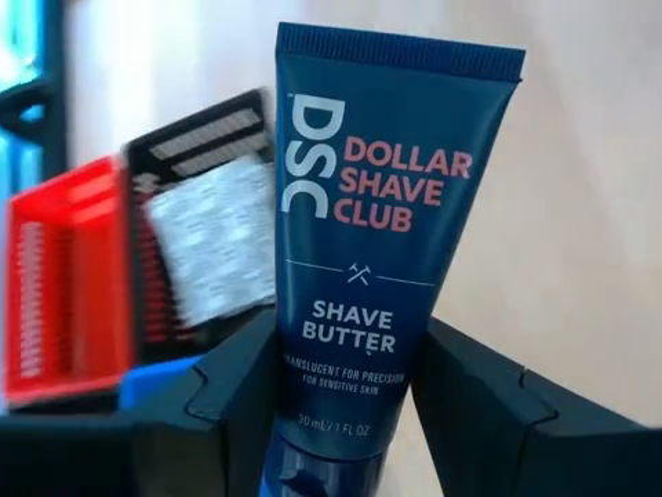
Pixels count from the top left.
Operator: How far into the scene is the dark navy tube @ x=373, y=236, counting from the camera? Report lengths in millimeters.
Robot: Looks like 83 millimeters.
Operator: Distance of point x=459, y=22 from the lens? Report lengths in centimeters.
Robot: Close to 29.0 centimeters.
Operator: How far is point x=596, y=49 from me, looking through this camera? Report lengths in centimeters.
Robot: Maybe 25.9 centimeters.
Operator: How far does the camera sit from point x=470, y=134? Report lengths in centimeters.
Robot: Somewhere near 7.8 centimeters.
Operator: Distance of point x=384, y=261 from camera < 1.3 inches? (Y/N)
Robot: N
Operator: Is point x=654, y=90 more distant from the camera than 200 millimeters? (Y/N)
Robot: Y
